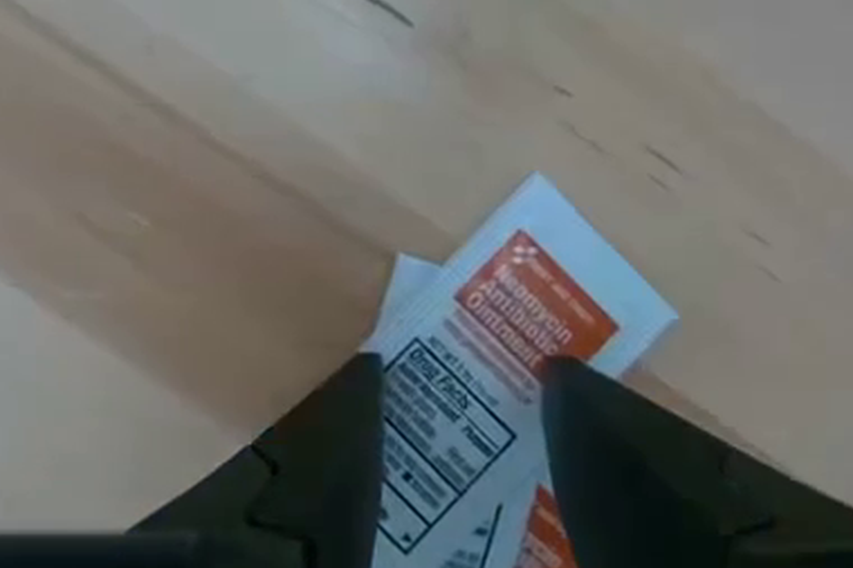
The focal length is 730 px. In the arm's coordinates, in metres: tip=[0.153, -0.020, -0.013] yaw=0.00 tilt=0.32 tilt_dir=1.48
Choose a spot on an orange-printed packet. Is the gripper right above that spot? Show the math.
Orange-printed packet: at (537, 297)
Spot straight below the gripper: (460, 367)
Offset right in the image ≈ 0.012 m
Offset up in the image ≈ 0.011 m
Image right, in the arm's axes = (cos(yaw), sin(yaw)) = (cos(0.00), sin(0.00)) = (1.000, 0.000)
Image up, in the arm's axes = (-sin(yaw), cos(yaw)) = (0.000, 1.000)
Move = offset right × image right + offset up × image up = 0.012 × (1.000, 0.000) + 0.011 × (0.000, 1.000) = (0.012, 0.011) m
New position = tip + move = (0.153, -0.020) + (0.012, 0.011) = (0.165, -0.009) m
Length of the move = √(0.012² + 0.011²) = 0.016 m
Lined up (within 0.02 m)? 0.016 < 0.02, so yes
